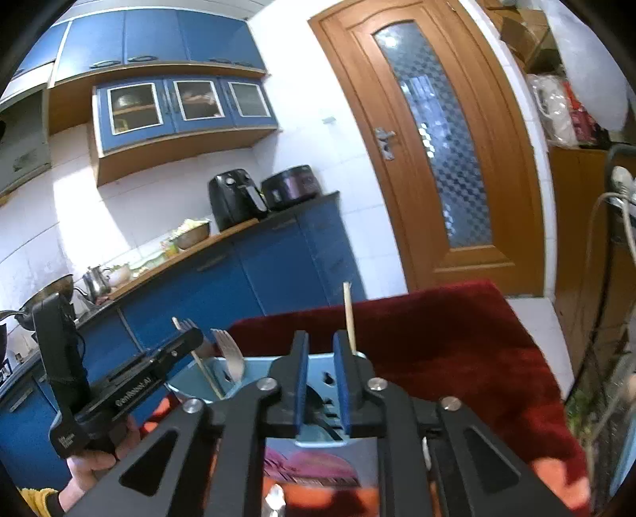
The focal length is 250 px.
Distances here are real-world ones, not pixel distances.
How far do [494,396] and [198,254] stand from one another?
0.808 metres

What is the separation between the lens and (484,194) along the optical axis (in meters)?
0.946

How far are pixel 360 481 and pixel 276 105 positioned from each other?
171.8cm

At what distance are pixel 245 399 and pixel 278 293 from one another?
944mm

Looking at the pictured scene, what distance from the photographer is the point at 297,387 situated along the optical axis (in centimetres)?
7.8

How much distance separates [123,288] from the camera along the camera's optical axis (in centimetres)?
50.3

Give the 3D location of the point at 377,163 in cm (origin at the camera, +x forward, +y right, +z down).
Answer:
(116.8, 31.2, -59.6)

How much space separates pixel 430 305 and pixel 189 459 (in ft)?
1.245

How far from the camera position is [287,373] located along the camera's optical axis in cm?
8.5

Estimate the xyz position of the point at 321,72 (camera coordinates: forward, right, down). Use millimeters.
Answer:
(1032, 14, -1166)

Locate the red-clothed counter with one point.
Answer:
(457, 338)

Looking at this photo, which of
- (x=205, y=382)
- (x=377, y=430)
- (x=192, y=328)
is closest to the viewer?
(x=377, y=430)

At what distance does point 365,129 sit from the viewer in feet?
3.623

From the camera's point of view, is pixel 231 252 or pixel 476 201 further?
pixel 476 201

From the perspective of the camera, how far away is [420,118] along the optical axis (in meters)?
0.938

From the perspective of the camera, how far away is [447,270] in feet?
3.977

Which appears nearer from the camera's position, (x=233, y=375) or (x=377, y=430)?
(x=377, y=430)

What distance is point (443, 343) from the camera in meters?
0.271
